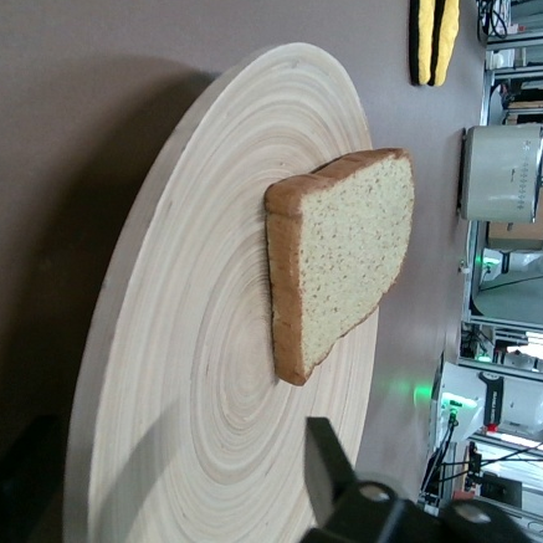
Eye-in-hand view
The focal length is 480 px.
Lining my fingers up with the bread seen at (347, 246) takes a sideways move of three inches right.
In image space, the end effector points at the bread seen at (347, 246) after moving up.
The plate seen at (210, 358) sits two inches from the gripper's fingertips.
